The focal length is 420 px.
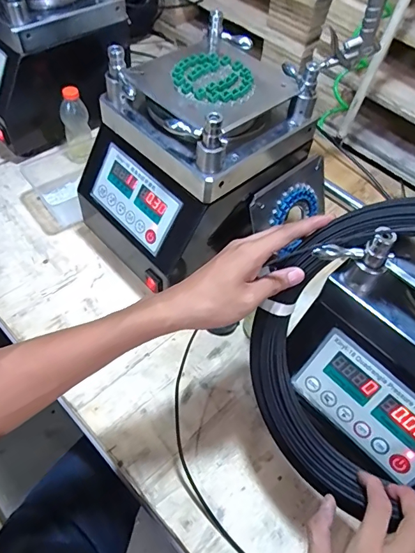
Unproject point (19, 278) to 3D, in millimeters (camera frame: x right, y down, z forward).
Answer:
(-301, 4, 667)

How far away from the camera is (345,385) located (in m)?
0.440

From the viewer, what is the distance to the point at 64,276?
677mm

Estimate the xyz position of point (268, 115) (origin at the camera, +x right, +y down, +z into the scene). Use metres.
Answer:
(0.080, -0.211, 0.549)

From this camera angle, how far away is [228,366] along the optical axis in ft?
1.984

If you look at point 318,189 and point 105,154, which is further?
point 318,189

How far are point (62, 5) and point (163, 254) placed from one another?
494 millimetres

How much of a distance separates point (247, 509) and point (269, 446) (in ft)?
0.262

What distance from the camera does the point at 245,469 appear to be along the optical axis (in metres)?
0.526

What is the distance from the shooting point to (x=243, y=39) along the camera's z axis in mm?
603

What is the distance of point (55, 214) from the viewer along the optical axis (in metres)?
0.740

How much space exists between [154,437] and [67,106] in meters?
0.581

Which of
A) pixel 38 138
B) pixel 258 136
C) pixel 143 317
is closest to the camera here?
pixel 143 317

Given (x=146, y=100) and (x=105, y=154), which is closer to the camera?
(x=146, y=100)

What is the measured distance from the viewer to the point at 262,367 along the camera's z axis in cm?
45.0

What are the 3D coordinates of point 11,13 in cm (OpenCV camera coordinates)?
(-30.7, -41.1, 65.3)

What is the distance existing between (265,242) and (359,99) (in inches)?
24.94

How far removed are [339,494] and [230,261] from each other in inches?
9.83

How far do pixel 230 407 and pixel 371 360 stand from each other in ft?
0.724

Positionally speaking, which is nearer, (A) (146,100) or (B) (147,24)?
(A) (146,100)

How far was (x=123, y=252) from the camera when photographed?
69.5 cm

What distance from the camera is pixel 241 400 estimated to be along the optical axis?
57.7 cm

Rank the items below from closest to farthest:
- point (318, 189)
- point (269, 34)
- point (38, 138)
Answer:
point (318, 189), point (38, 138), point (269, 34)
